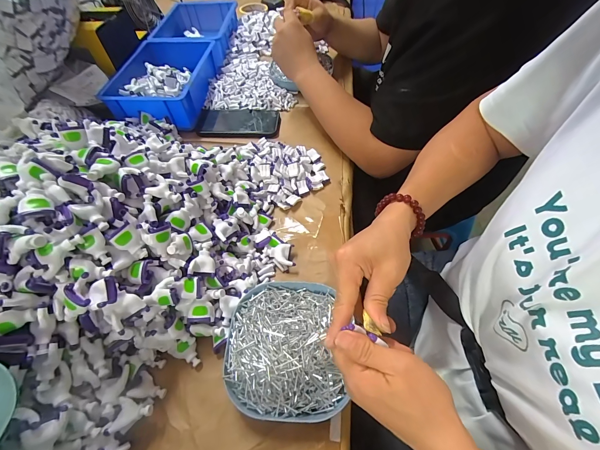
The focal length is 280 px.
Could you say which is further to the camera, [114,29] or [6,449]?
[114,29]

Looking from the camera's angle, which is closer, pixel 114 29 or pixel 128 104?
pixel 128 104

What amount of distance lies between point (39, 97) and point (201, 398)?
0.617 metres

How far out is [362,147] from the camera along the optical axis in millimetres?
472

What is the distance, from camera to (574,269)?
16.4 cm

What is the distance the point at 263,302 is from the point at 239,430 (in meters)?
0.132

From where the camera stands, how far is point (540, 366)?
183 millimetres

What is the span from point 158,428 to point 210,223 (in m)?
0.241

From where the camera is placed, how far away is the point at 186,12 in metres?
0.902

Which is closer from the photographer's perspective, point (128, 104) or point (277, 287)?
point (277, 287)

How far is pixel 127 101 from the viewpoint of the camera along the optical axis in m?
0.564

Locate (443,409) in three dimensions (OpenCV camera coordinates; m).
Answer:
(0.096, 0.124, 0.189)

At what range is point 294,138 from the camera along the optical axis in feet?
1.836

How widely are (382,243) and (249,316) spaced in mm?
180

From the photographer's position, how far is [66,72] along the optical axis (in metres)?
0.567

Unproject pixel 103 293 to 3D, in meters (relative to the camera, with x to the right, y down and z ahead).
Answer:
(-0.190, 0.066, 0.274)

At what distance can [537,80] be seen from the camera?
225mm

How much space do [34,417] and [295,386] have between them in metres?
0.239

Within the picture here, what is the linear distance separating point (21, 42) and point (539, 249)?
776 mm

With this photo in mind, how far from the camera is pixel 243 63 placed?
74.0cm

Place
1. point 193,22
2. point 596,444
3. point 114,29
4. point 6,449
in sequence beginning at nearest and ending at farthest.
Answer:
point 596,444 → point 6,449 → point 114,29 → point 193,22

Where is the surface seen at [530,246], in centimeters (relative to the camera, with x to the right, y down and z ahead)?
(15.6, 1.4, 19.2)

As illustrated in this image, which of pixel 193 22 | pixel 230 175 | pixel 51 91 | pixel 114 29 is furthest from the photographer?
pixel 193 22
